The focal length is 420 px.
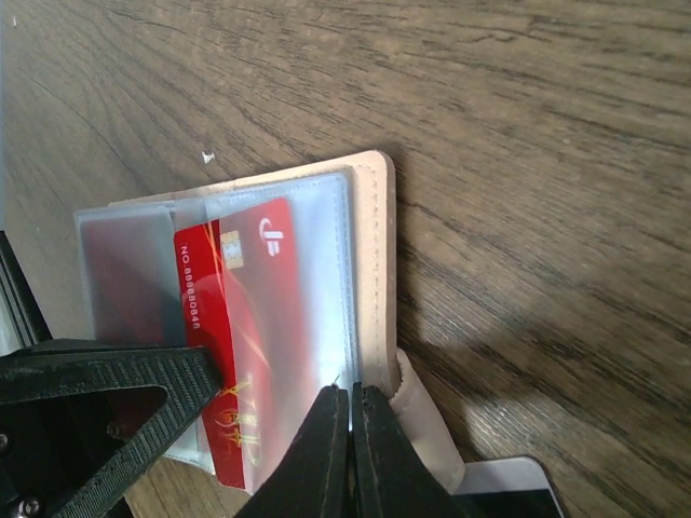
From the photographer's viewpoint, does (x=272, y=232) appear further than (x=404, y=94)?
Yes

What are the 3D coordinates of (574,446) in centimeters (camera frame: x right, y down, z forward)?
(3.9, 3.2, 7.1)

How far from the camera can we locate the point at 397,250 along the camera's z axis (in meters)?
0.093

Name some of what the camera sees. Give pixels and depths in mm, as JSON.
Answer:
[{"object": "red card", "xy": [232, 313], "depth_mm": 126}]

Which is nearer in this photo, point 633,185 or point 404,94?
point 633,185

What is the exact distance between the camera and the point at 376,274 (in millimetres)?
90

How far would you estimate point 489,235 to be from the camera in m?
0.078

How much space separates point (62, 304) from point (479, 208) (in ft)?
1.039

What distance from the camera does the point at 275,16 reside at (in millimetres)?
113

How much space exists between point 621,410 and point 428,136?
2.31 inches

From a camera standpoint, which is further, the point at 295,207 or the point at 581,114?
the point at 295,207

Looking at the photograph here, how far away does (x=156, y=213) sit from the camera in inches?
6.13

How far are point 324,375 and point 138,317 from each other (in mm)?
97

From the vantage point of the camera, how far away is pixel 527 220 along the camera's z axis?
0.240 feet

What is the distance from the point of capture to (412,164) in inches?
3.46

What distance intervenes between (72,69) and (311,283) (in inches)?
8.91

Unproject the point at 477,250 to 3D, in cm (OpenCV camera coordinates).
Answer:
(2.5, -0.2, 8.0)

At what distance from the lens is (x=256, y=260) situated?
0.116 metres
